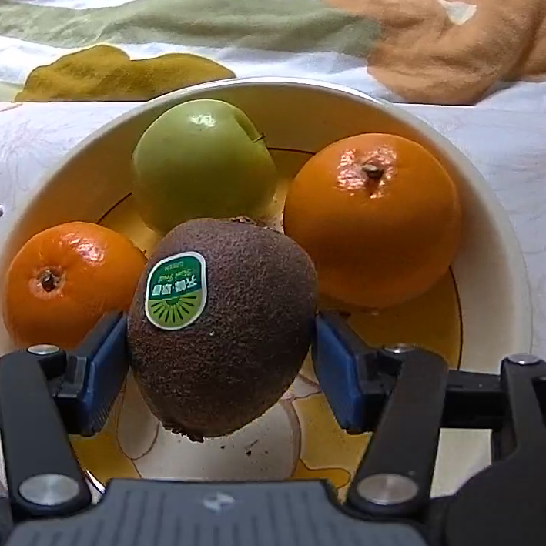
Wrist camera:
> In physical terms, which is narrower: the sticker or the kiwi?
sticker
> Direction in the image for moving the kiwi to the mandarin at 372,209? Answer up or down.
up
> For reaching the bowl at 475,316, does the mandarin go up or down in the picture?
down
